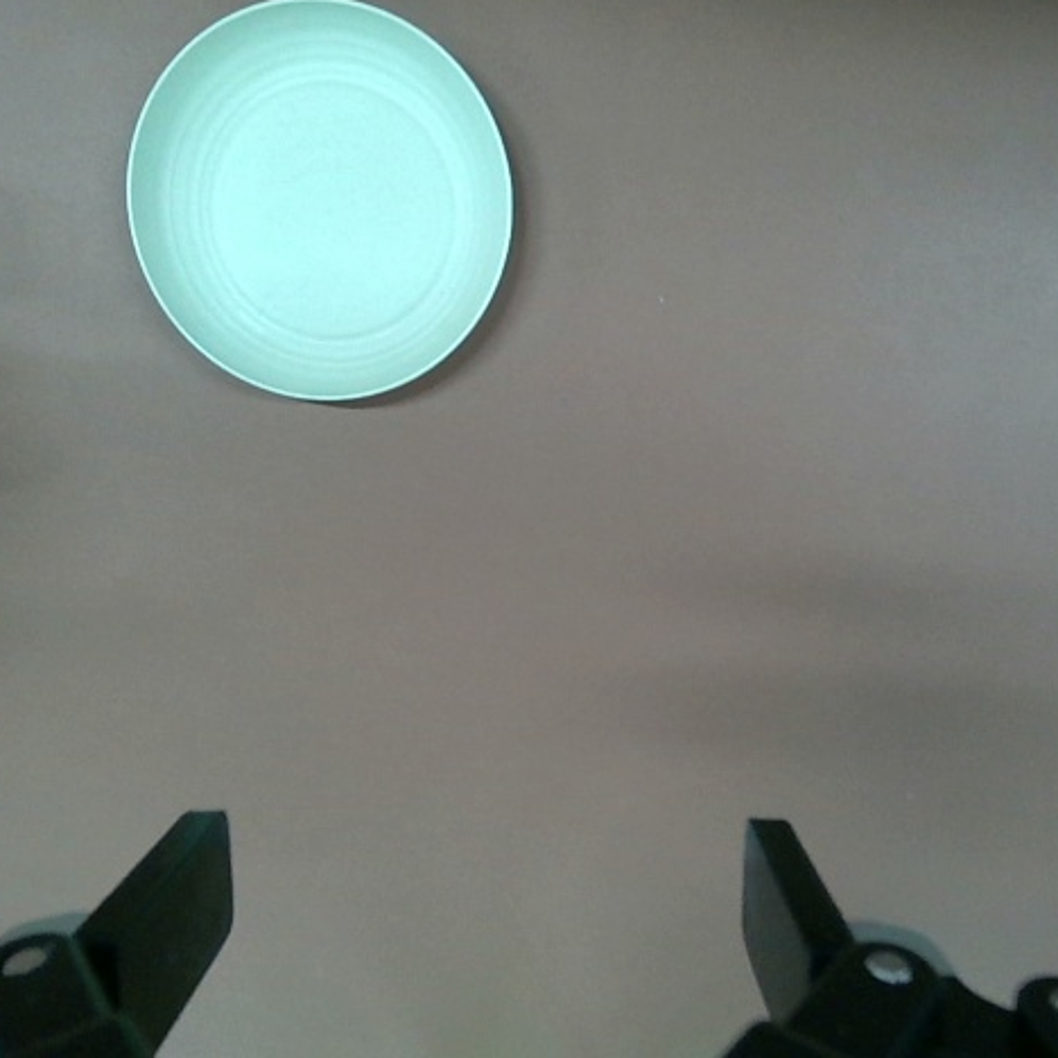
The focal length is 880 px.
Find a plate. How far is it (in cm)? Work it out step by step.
Position in the image: (317, 177)
Endpoints: (127, 197), (509, 197)
Apparent span = 509 − 127 = 382 px
Physical span ≈ 22.9 cm
Distance from the camera = focal length × physical span ÷ apparent span = 880 × 22.9 ÷ 382 = 52.8 cm
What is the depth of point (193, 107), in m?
0.515
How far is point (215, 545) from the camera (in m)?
0.574
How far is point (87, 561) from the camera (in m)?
0.577
